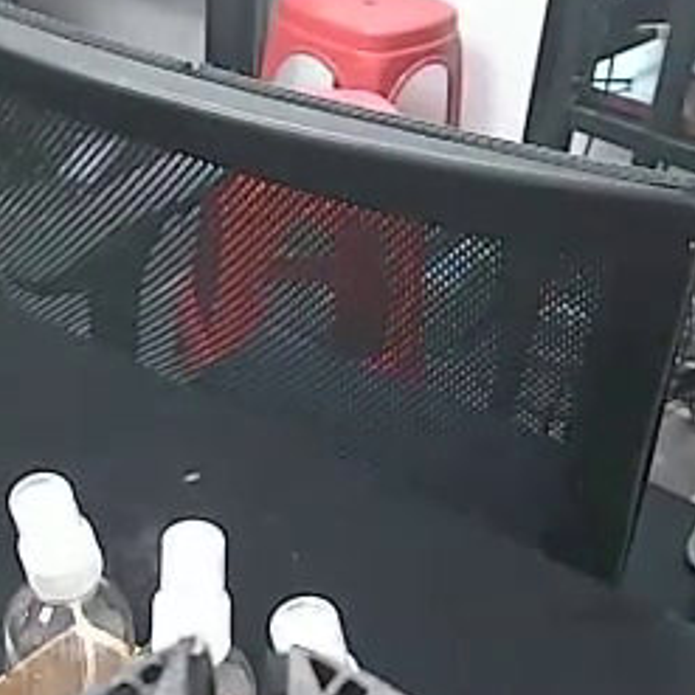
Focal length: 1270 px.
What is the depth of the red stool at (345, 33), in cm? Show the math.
True size ≈ 28.0 cm
Edge pixels: (276, 17), (459, 61)
Size in the image = √((459 - 276)² + (61 - 17)²) = 188 px
Depth = focal length · true size / size in the image = 1270 · 28.0 / 188 = 189.1 cm
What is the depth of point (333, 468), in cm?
57.7
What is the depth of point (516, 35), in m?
1.89
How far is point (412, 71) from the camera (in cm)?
185.3
